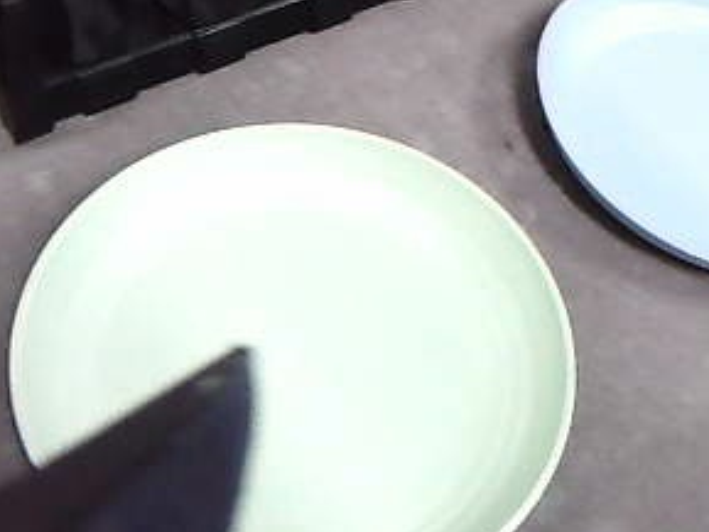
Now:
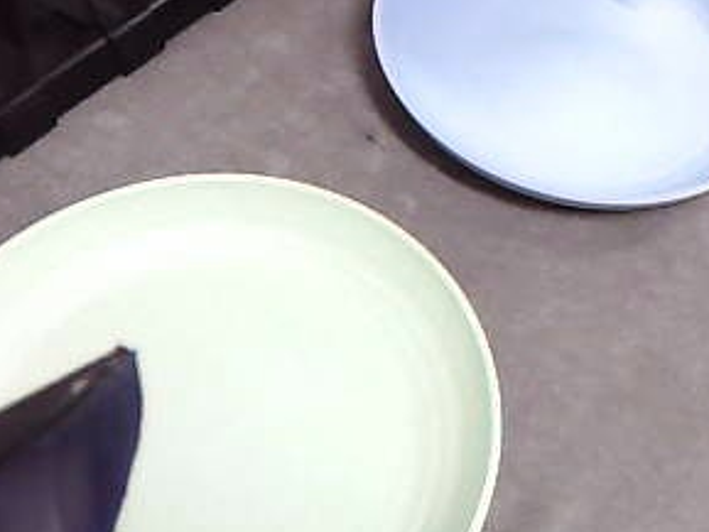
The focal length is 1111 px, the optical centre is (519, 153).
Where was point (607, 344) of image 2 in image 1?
[678, 390]
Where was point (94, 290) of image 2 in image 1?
[242, 205]
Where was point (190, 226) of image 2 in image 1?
[337, 175]
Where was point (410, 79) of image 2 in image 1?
[559, 105]
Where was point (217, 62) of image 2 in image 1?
[392, 43]
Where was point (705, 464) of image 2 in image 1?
out of view
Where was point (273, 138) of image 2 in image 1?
[424, 122]
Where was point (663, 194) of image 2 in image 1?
out of view
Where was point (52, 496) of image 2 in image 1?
on the gripper
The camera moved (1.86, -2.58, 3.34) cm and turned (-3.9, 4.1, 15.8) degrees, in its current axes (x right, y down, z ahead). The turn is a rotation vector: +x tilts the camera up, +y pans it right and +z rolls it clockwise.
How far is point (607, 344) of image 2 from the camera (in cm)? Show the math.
In image 1: (678, 390)
Lens distortion: small
Without the rotation = (678, 390) rotated by (3.9, -4.1, -15.8) degrees = (644, 271)
Shift in y = 271 − 344 = -73 px
Pixels from centre = 271 − 153 = 118 px
Depth = (focal length × move down − pixels from centre × move ahead) / shift = (1111 × (-2.58) − 118 × 3.34) / (-73) = (-2866.38 − 394.12) / (-73) = -3260.5 / (-73) = 44.7 cm
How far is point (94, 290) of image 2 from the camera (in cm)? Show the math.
In image 1: (242, 205)
Lens distortion: small
Without the rotation = (242, 205) rotated by (3.9, -4.1, -15.8) degrees = (173, 216)
Shift in x = 173 − 94 = 79 px
Pixels from centre = 173 − 519 = -346 px
Depth = (focal length × move right − pixels from centre × move ahead) / shift = (1111 × 1.86 − (-346) × 3.34) / 79 = (2066.46 − (-1155.64)) / 79 = 3222.1 / 79 = 40.8 cm
